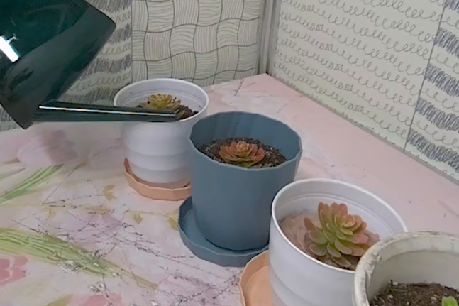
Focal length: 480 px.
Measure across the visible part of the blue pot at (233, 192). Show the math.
True size ≈ 17.0 cm
Edges: (217, 246), (253, 113)
Apparent size = sqrt((253 - 217)^2 + (246 - 113)^2) = 138 px
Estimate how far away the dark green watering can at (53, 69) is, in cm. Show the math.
True size ≈ 16.5 cm
Edges: (2, 105), (115, 28)
Apparent size = sqrt((115 - 2)^2 + (105 - 28)^2) = 137 px
Distance = focal length * true size / apparent size = 480 * 16.5 / 137 = 57.8 cm
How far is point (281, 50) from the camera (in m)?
1.085
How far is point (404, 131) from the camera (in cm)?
85.4
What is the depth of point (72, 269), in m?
0.554
